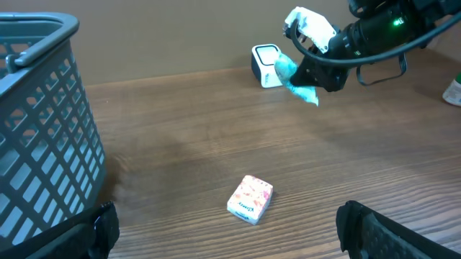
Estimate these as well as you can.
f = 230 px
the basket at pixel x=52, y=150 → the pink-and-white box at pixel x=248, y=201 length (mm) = 288
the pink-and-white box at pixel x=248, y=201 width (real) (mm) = 60
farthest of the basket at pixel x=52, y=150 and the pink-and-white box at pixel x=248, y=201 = pink-and-white box
